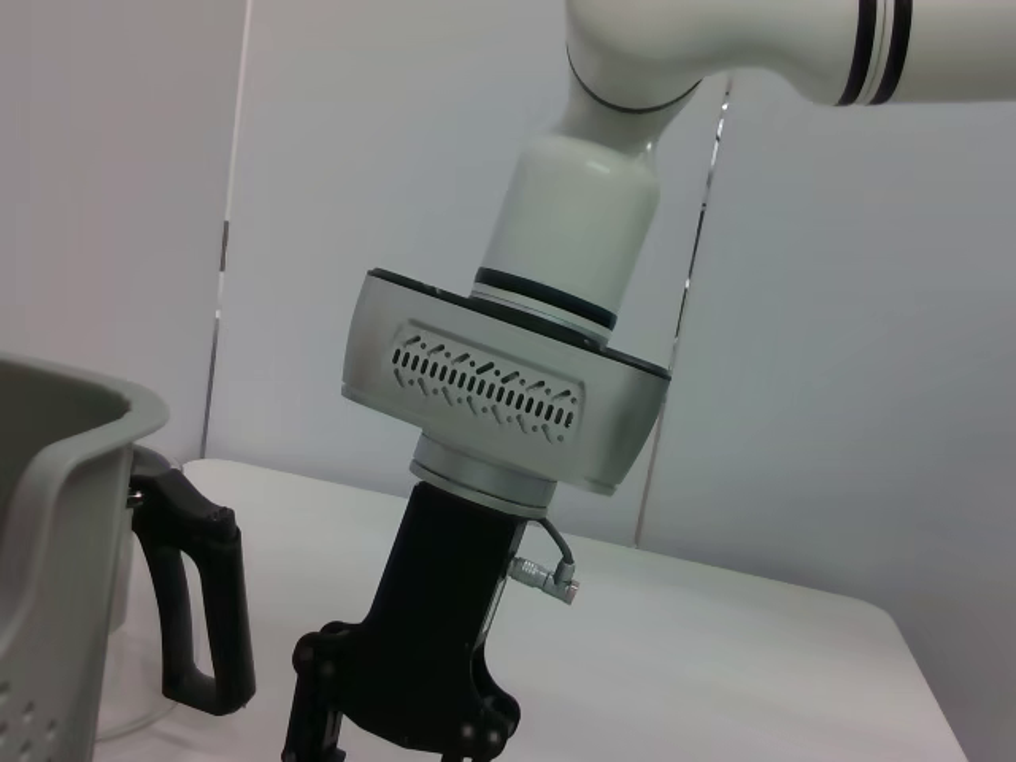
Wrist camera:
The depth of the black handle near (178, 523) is 42 cm.
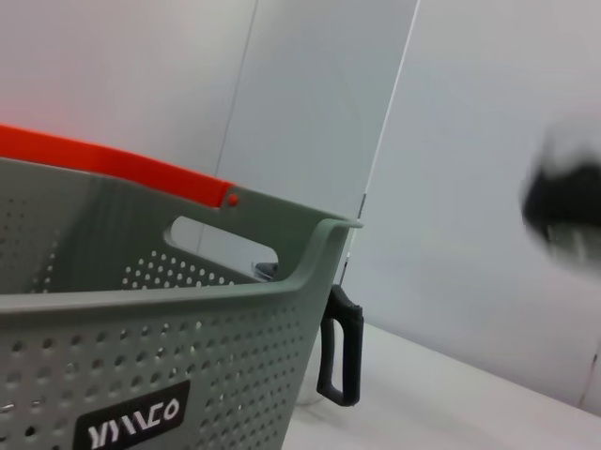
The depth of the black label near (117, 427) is 22 cm.
